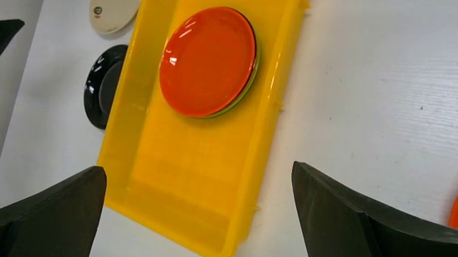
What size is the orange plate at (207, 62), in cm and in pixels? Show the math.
Physical size ~ 14.9 cm
Edges: (181, 113), (233, 9)
Apparent size = sqrt((233 - 181)**2 + (113 - 9)**2) = 116 px
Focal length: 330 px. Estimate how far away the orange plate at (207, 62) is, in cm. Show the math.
Distance from the camera = focal length * physical size / apparent size = 330 * 14.9 / 116 = 42.4 cm
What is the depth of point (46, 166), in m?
0.653
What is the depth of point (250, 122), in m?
0.414
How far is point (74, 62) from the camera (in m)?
0.663
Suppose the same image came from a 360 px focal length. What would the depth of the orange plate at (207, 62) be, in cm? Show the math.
Distance from the camera = focal length * physical size / apparent size = 360 * 14.9 / 116 = 46.2 cm
